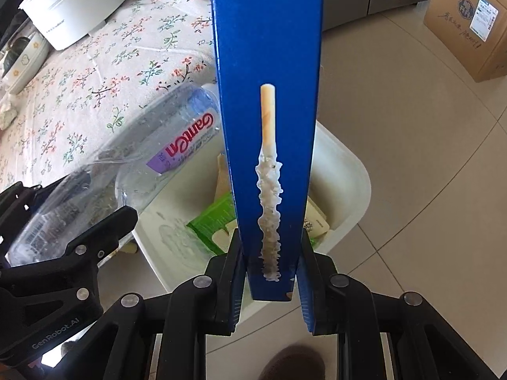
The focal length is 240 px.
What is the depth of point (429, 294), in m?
0.384
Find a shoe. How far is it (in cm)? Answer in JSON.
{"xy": [289, 377], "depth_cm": 29.3}
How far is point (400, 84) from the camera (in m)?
0.563
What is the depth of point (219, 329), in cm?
6.3
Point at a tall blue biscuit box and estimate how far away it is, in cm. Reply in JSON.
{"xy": [270, 54], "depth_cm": 5.2}
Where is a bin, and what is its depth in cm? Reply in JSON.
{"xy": [351, 180], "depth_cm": 23.2}
